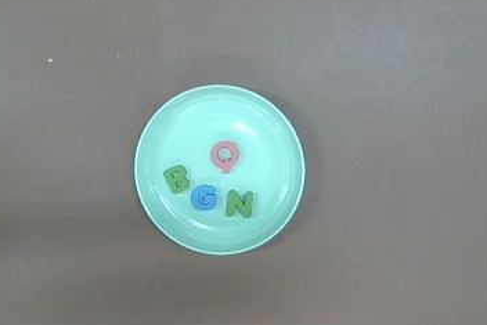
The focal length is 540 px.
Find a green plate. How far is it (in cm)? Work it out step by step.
Location: (220, 159)
Edges: (159, 109), (280, 230)
Apparent size = √((280 - 159)² + (230 - 109)²) = 171 px
Physical size ≈ 19.8 cm
Depth = focal length × physical size / apparent size = 540 × 19.8 / 171 = 62.5 cm
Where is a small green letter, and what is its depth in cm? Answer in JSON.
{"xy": [238, 202], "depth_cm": 64.8}
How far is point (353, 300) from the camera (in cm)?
67.0
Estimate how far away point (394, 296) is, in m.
0.668
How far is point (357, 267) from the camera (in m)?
0.663
